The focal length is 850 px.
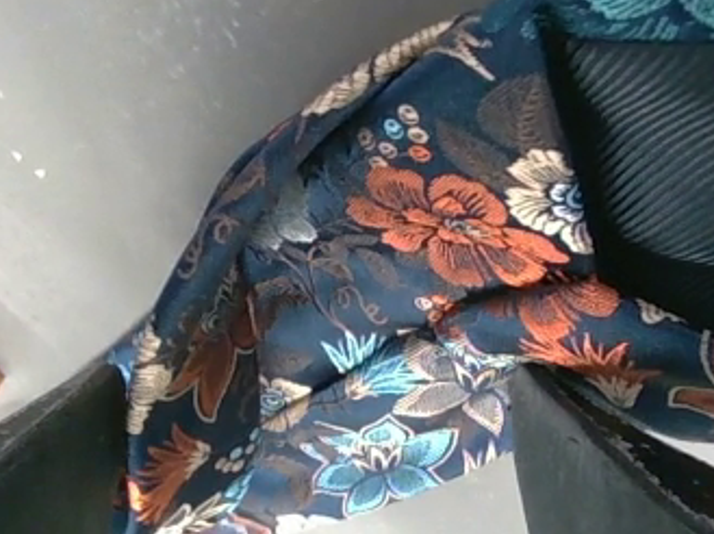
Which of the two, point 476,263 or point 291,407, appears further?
point 291,407

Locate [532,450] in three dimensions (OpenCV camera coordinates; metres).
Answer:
(0.027, 0.029, 0.134)

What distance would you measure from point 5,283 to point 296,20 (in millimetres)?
112

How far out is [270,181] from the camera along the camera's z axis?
0.399 feet

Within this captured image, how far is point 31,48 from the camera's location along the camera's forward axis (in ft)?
0.447

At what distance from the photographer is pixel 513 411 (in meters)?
0.144

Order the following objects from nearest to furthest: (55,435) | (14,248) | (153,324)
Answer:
(55,435), (153,324), (14,248)

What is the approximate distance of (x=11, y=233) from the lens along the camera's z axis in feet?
0.580

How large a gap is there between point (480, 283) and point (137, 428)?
61 millimetres

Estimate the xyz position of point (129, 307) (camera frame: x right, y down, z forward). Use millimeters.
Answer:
(-49, 9, 180)

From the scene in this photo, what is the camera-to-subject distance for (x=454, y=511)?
194 millimetres

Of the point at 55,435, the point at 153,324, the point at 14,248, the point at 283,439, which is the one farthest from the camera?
the point at 14,248

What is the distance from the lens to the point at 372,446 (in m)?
0.152

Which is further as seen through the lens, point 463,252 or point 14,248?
point 14,248

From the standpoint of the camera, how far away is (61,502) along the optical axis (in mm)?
110

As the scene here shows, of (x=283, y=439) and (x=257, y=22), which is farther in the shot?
(x=283, y=439)

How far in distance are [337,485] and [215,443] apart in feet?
0.084

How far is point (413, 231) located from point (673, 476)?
4.6 centimetres

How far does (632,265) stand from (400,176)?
33 mm

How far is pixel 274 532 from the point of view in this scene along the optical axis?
0.169m

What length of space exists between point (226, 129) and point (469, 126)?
0.146 feet

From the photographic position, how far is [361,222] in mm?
123

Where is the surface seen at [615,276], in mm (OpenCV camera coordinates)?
(34, 1, 114)
